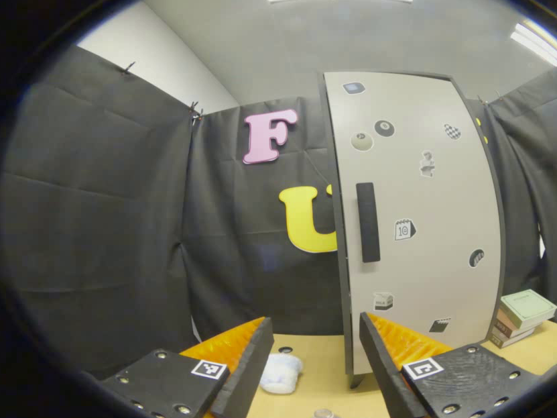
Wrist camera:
real distance the tall grey cabinet at (424, 234) to the dark door handle at (367, 222) (cm): 12.5
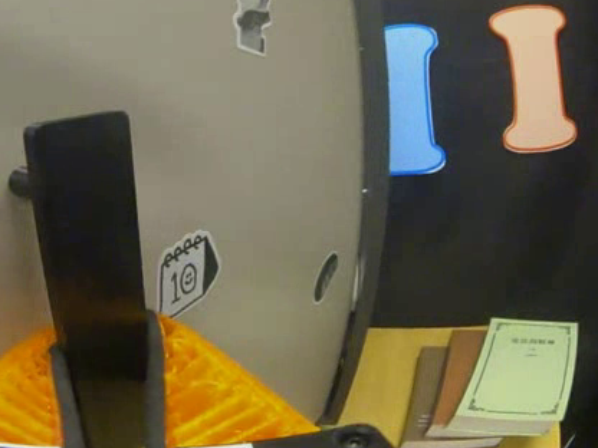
real distance the sticker-covered door at (115, 30) to the surface at (79, 356) (cm): 10.9
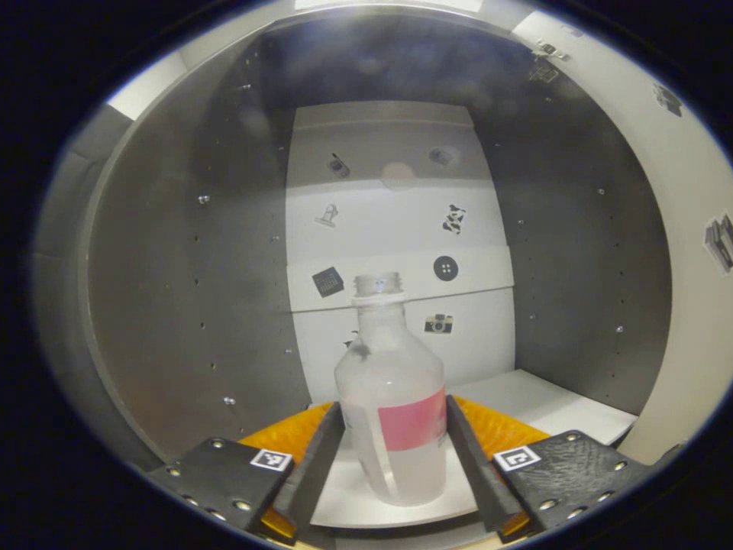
real distance the bottle at (392, 397) to the white cabinet floor at (547, 405) (cm): 27.9
